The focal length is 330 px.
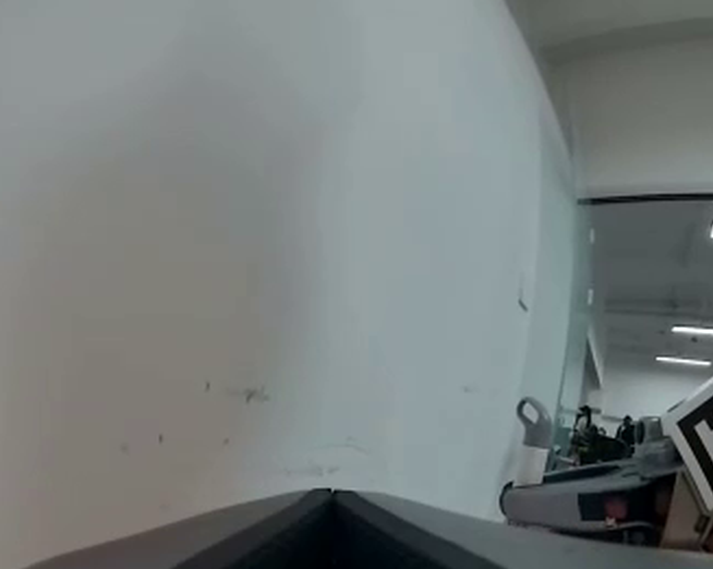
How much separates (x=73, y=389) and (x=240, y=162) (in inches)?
9.54

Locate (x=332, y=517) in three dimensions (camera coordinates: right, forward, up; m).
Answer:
(-0.007, 0.088, -0.074)

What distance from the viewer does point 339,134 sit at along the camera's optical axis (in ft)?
1.288

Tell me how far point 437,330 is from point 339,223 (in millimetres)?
269

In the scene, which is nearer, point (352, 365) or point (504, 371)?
point (352, 365)

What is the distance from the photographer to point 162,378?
0.774 feet

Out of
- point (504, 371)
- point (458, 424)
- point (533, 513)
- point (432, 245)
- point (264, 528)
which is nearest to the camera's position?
point (264, 528)

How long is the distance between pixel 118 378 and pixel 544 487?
329 millimetres

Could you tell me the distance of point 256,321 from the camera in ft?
0.998

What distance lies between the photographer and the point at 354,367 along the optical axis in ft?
1.313

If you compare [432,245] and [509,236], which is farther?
[509,236]

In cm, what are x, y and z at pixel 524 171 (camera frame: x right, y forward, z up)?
(51.7, 96.3, 35.9)

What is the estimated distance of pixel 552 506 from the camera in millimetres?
178

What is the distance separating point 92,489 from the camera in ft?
0.598

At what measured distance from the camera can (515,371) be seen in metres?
0.876

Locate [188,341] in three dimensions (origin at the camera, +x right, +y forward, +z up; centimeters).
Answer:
(-14.2, 25.5, -4.6)

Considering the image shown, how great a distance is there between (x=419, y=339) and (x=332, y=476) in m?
0.244

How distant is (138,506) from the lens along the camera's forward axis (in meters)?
0.206

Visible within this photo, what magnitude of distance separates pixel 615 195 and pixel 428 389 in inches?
72.94

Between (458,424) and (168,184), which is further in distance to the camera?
(458,424)

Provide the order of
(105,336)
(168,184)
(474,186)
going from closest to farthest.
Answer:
1. (105,336)
2. (168,184)
3. (474,186)

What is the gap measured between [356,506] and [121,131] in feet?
0.980

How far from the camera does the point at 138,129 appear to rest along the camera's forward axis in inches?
9.00
